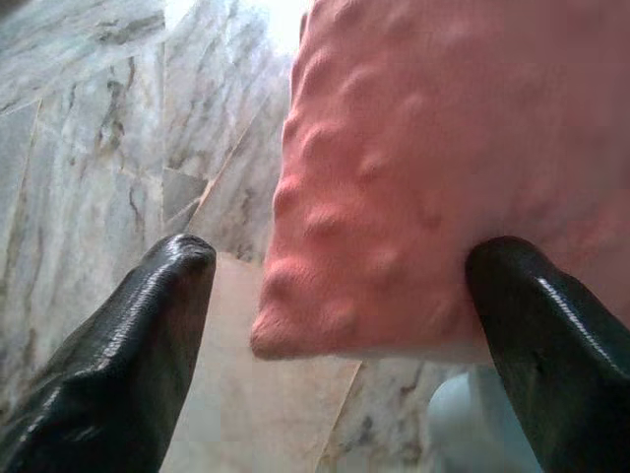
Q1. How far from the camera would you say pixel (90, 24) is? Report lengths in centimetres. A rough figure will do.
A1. About 99 centimetres from the camera.

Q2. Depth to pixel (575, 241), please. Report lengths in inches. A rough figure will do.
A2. Close to 4 inches.

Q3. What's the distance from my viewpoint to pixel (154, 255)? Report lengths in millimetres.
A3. Depth: 85 millimetres.

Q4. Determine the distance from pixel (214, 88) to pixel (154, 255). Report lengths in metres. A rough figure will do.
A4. It comes to 0.74 metres.

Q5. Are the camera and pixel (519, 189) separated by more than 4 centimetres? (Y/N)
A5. Y.

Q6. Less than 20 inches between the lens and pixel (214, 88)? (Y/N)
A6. N.

